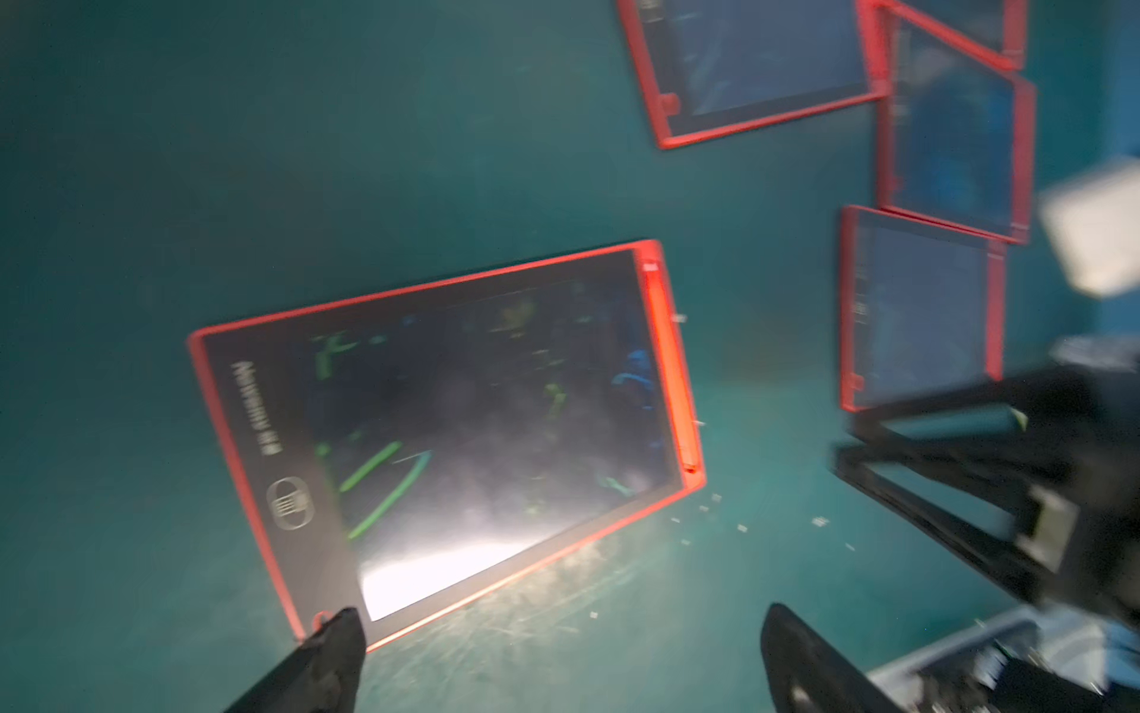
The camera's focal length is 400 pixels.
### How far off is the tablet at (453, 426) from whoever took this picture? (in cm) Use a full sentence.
The tablet at (453, 426) appears at a camera distance of 19.1 cm.

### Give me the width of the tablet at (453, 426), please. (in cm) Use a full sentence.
Edge to edge, the tablet at (453, 426) spans 14.2 cm.

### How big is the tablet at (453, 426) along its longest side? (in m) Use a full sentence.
Lengthwise, the tablet at (453, 426) comes in at around 0.225 m.

